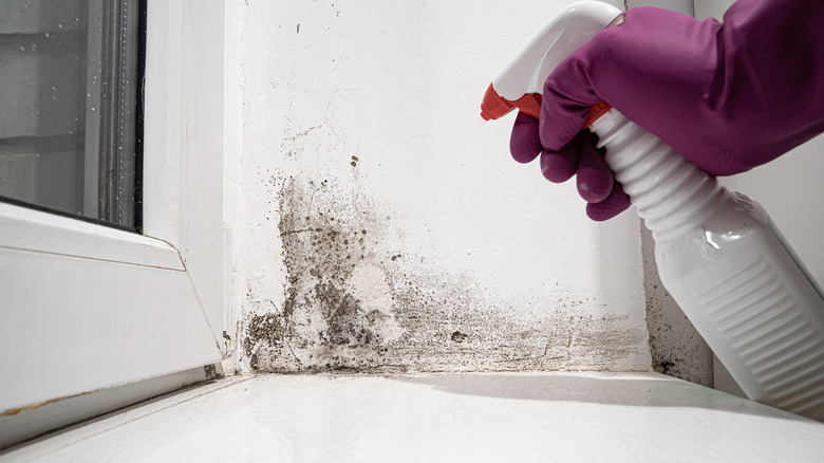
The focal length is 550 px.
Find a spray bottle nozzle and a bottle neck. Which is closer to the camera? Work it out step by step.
Spray bottle nozzle: pixel (507, 106), depth ~ 37.9 cm
Bottle neck: pixel (657, 178), depth ~ 33.7 cm
Depths: 33.7 < 37.9
Closer: bottle neck
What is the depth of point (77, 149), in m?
0.35
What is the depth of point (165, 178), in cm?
40.6
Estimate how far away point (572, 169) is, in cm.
36.3
